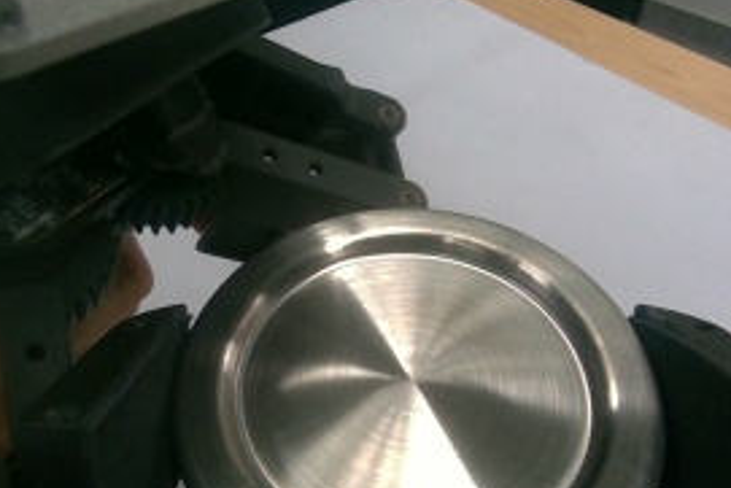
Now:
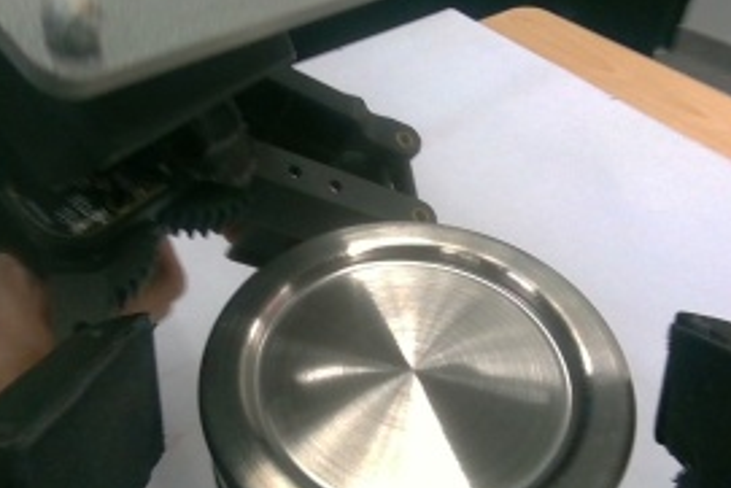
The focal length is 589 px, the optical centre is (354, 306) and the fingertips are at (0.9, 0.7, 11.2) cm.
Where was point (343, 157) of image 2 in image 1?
[322, 136]
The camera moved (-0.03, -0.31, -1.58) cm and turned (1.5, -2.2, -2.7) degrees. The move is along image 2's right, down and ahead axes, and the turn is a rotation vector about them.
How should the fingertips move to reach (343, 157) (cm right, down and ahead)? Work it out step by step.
Same point in image 1: (322, 136)
Lens distortion: small
Corrected for the turn = (322, 136) rotated by (-1.5, 2.2, 2.7) degrees = (352, 152)
Shift in x = 352 - 343 = 9 px, too small to triangulate
Estimated depth ~ 17.8 cm
Right of the camera = (x - centre x) * depth / focal length = (343 - 354) * 17.8 / 589 = -0.3 cm
Down from the camera = (y - centre y) * depth / focal length = (157 - 306) * 17.8 / 589 = -4.5 cm
From the fingertips = (right, down, depth) - fingertips = (-0.3, -4.5, 17.8) - (0.9, 0.7, 11.2) = (-1.2, -5.2, 6.6) cm
Between the fingers? no
